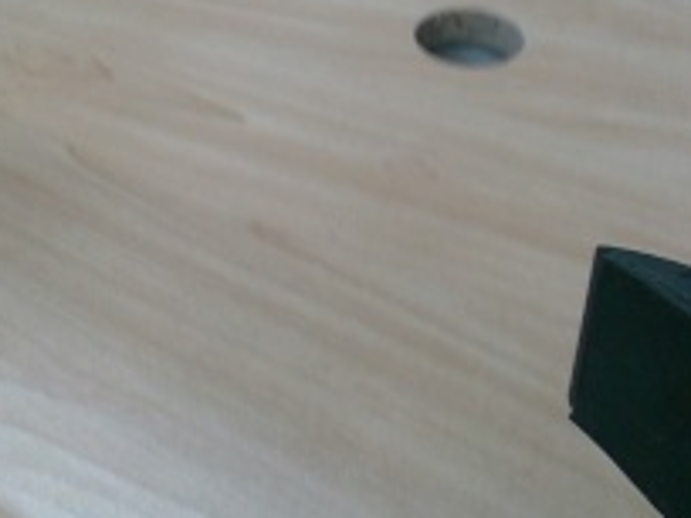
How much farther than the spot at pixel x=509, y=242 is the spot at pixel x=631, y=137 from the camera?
4.2 centimetres.
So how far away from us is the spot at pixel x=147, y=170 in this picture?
28.9 centimetres.
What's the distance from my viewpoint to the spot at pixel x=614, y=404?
10.1 centimetres.
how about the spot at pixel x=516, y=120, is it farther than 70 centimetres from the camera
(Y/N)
N.
